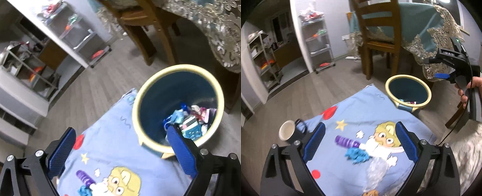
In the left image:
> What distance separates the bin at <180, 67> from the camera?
~0.329 m.
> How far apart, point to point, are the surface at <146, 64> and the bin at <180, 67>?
~0.552 m.
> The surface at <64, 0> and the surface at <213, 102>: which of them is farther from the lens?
The surface at <64, 0>.
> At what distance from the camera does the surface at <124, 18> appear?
~0.527 m.
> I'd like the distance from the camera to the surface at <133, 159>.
~0.300 m.
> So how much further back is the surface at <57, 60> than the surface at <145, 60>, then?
~2.155 m.
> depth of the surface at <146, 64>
~0.858 m.
